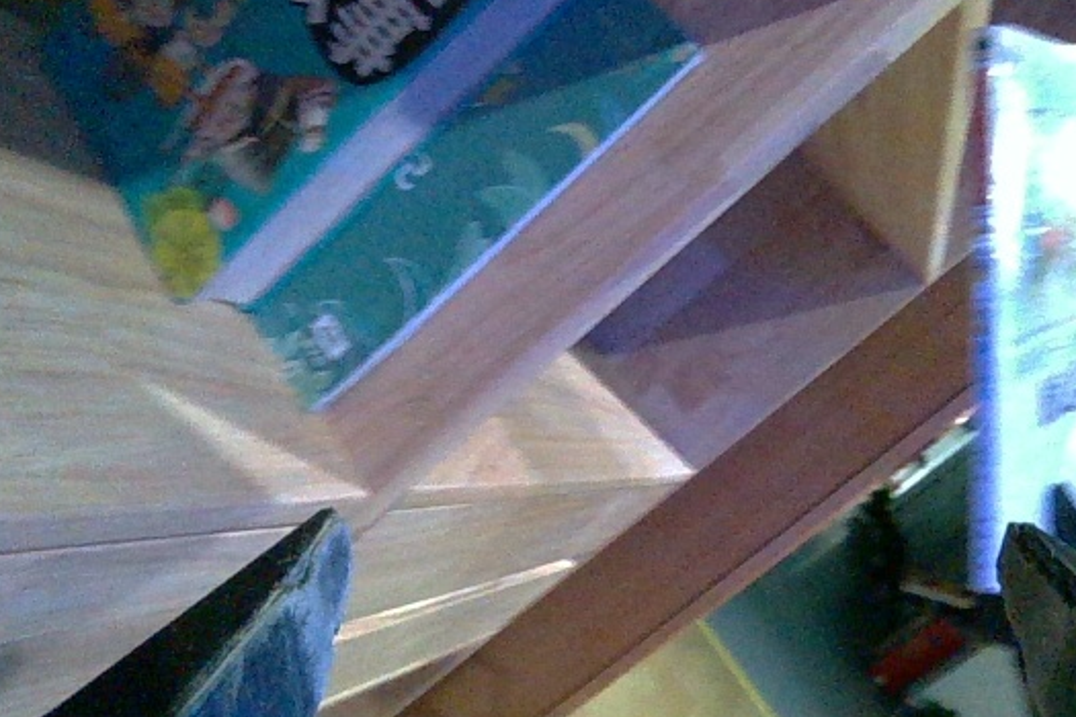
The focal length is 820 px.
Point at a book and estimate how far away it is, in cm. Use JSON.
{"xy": [607, 56], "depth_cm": 33.6}
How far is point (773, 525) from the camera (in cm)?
100.7
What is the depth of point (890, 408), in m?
0.971
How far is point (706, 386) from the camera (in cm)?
95.8
